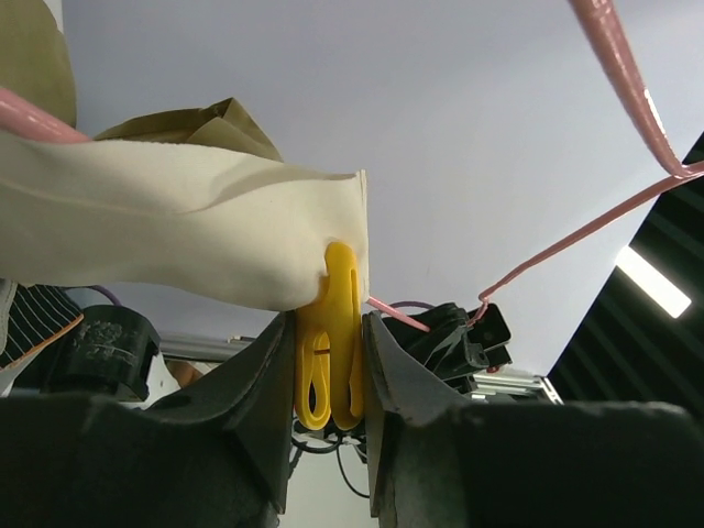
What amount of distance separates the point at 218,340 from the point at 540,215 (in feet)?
2.008

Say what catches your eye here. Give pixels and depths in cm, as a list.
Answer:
- single yellow clip (343, 270): 12.1 cm

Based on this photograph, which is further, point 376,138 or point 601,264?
point 601,264

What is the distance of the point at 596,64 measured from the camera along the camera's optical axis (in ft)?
1.978

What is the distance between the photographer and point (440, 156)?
0.654 meters

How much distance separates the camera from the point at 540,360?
97.2 centimetres

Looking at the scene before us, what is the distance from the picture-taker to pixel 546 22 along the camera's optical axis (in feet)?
1.853

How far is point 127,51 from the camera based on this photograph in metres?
0.516

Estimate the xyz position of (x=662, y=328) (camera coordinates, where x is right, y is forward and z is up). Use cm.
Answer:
(150.0, 204.8, -28.4)

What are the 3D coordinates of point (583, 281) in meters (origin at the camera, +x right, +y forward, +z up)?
(0.460, 0.845, -0.023)

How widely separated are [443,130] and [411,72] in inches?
3.84

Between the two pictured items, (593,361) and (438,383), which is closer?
(438,383)

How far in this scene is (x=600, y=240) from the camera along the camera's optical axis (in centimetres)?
78.8

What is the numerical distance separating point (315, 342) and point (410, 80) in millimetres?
542

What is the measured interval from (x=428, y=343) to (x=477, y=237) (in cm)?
48.0

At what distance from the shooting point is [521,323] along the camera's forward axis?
894mm

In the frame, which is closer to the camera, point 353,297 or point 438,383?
point 438,383

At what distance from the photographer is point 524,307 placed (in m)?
0.867
